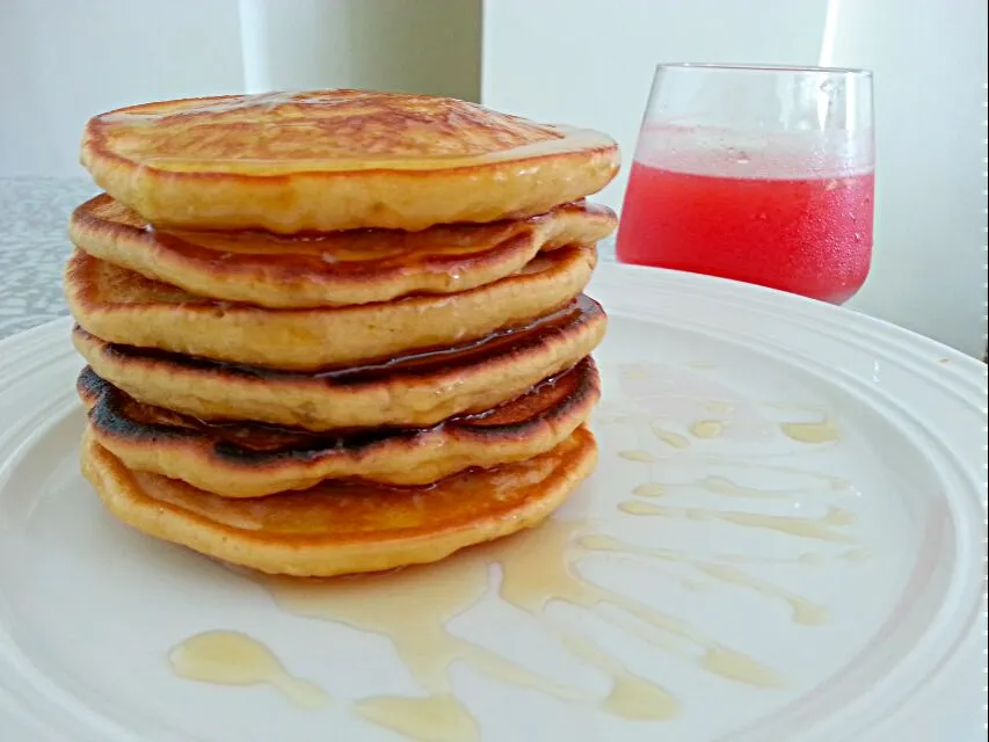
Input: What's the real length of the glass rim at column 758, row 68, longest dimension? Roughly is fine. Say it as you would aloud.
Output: seven centimetres
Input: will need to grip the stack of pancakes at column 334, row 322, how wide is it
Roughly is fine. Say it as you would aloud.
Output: eleven centimetres
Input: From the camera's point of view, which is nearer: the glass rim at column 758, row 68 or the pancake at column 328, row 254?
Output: the pancake
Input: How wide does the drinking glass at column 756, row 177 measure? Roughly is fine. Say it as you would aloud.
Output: eight centimetres
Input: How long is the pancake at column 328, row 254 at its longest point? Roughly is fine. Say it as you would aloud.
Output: eleven centimetres
